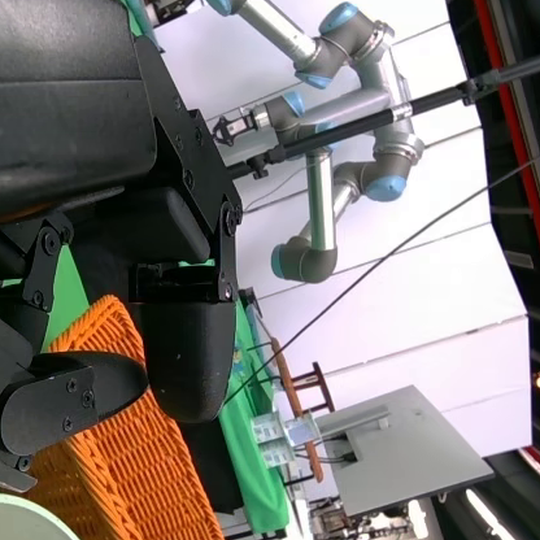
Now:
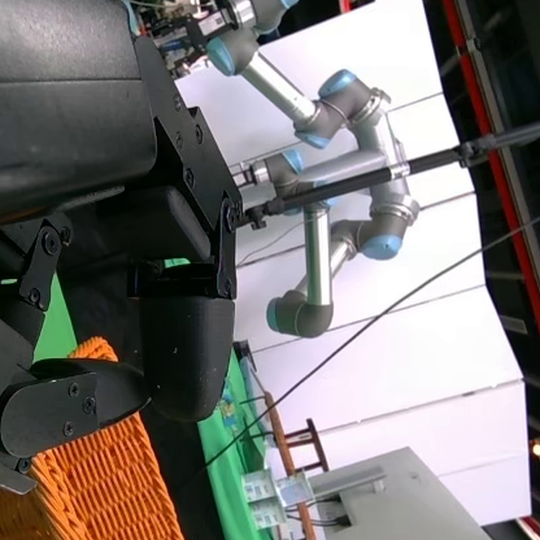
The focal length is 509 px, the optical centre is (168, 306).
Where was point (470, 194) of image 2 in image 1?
[476, 129]
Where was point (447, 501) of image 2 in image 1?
[449, 435]
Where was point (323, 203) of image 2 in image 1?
[326, 147]
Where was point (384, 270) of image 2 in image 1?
[389, 210]
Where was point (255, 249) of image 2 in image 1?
[258, 197]
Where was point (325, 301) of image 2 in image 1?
[329, 246]
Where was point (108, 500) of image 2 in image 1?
[127, 445]
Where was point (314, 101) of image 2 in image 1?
[315, 39]
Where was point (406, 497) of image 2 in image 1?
[410, 433]
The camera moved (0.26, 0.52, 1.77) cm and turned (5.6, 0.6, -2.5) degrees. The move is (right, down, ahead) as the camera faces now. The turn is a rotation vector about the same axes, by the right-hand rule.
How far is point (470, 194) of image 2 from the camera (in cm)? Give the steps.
In image 1: (476, 129)
Lens distortion: too large to triangulate
Depth by eye: about 186.6 cm
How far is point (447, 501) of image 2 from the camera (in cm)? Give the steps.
In image 1: (449, 435)
Lens distortion: small
Corrected for the turn = (449, 435) rotated by (-5.6, -0.6, 2.5) degrees = (444, 501)
Shift in x = 444 - 447 = -3 px, too small to triangulate
Depth by eye: about 129.4 cm
